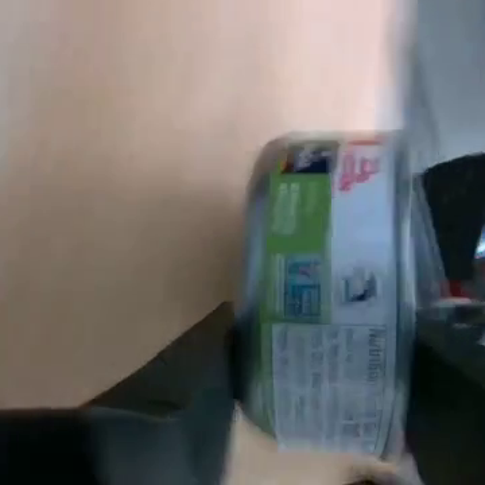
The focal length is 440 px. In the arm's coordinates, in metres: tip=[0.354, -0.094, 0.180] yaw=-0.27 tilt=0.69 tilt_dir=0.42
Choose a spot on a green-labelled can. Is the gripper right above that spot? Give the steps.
Green-labelled can: at (328, 291)
Going straight down, the gripper lands at: (242, 308)
Gap right in the image ≈ -0.016 m, ignoring height (the point only appears right of the landing spot because of the viewpoint)
Gap up in the image ≈ 0.008 m
Image right, in the arm's axes = (cos(yaw), sin(yaw)) = (cos(-0.27), sin(-0.27)) = (0.964, -0.267)
Image up, in the arm's axes = (-sin(yaw), cos(yaw)) = (0.267, 0.964)
Move = gap right · image right + gap up · image up = -0.016 · (0.964, -0.267) + 0.008 · (0.267, 0.964) = (-0.013, 0.012) m
New position = tip + move = (0.354, -0.094) + (-0.013, 0.012) = (0.341, -0.082) m
Length of the move = √((-0.013)² + 0.012²) = 0.018 m
Lined up (within 0.02 m)? 0.018 < 0.02, so yes
